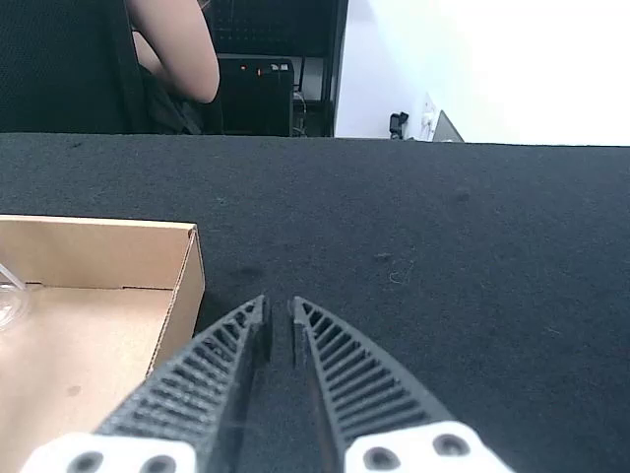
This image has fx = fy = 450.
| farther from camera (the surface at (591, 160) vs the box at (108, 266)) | The surface at (591, 160). |
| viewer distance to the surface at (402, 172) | 36.3cm. |
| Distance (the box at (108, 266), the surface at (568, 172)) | 34.9cm. |
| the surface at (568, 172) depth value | 36.4cm. |
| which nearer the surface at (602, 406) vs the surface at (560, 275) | The surface at (602, 406). |
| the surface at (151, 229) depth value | 24.3cm. |
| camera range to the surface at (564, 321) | 25.9cm. |
